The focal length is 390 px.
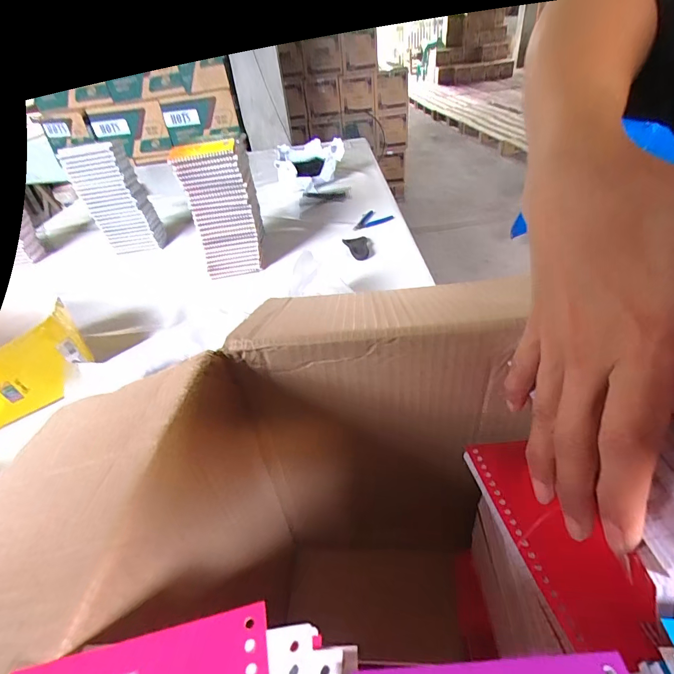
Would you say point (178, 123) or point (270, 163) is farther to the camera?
point (178, 123)

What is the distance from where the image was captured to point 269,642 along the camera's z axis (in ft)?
0.423

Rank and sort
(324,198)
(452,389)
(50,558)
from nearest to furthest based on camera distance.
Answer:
(50,558) → (452,389) → (324,198)

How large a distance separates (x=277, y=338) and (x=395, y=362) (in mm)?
79

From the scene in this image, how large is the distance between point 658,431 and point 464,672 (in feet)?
0.345

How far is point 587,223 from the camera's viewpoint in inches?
6.38

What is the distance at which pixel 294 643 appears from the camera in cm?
12.9

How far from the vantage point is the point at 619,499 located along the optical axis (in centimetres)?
14.6

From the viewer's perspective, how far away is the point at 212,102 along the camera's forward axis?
2091mm

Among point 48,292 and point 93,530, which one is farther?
point 48,292

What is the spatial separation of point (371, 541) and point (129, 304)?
39.87 inches

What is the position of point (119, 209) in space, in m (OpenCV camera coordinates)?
(-0.567, -0.333, 1.013)

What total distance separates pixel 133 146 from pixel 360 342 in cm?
251.3

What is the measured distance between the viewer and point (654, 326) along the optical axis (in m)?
0.141

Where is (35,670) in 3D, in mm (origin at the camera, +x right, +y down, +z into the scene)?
(-97, 107, 125)

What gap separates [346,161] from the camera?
1.495m

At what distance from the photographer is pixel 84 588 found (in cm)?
14.4

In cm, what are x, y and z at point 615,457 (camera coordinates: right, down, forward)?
(10.4, 4.5, 14.5)

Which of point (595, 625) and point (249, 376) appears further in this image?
point (249, 376)

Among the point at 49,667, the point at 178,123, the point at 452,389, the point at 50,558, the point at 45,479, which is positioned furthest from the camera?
the point at 178,123

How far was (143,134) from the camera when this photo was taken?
2.160 meters

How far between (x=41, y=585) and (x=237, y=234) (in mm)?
799

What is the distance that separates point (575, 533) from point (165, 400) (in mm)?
218
